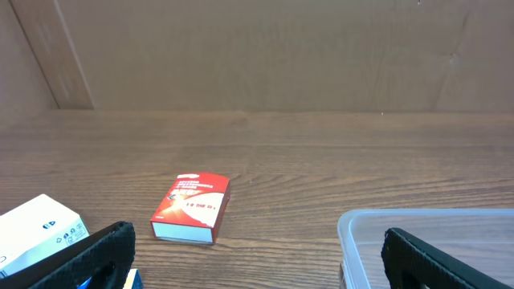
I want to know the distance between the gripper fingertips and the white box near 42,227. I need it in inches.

About 11in from the white box near 42,227.

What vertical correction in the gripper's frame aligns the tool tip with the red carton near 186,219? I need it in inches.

The gripper should go 5in down.

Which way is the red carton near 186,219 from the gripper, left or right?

From what I can see, left.

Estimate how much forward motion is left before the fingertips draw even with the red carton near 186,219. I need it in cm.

Estimated 15cm.

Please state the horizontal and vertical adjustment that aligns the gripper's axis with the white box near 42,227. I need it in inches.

The gripper should go 9in left and 5in down.

